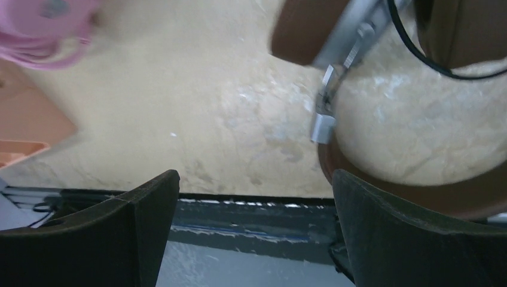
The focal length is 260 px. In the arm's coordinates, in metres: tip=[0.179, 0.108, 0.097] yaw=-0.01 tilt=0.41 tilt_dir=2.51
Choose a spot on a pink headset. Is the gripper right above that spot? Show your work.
Pink headset: at (39, 22)
Where the gripper would land: (292, 102)
Offset right in the image ≈ -0.159 m
Offset up in the image ≈ 0.065 m
Image right, in the arm's axes = (cos(yaw), sin(yaw)) = (cos(-0.01), sin(-0.01)) = (1.000, -0.010)
Image up, in the arm's axes = (-sin(yaw), cos(yaw)) = (0.010, 1.000)
Move = offset right × image right + offset up × image up = -0.159 × (1.000, -0.010) + 0.065 × (0.010, 1.000) = (-0.158, 0.067) m
Goal = tip + move = (0.179, 0.108) + (-0.158, 0.067) = (0.021, 0.175) m
Length of the move = √((-0.158)² + 0.067²) = 0.172 m
Lined up (within 0.02 m)? 0.172 ≥ 0.02, so no
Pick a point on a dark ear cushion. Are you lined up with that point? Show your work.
Dark ear cushion: at (308, 17)
Where the gripper would land: (292, 102)
Offset right in the image ≈ 0.018 m
Offset up in the image ≈ 0.080 m
Image right, in the arm's axes = (cos(yaw), sin(yaw)) = (cos(-0.01), sin(-0.01)) = (1.000, -0.010)
Image up, in the arm's axes = (-sin(yaw), cos(yaw)) = (0.010, 1.000)
Move = offset right × image right + offset up × image up = 0.018 × (1.000, -0.010) + 0.080 × (0.010, 1.000) = (0.019, 0.080) m
Goal = tip + move = (0.179, 0.108) + (0.019, 0.080) = (0.198, 0.188) m
Length of the move = √(0.019² + 0.080²) = 0.082 m
Lined up (within 0.02 m)? 0.082 ≥ 0.02, so no
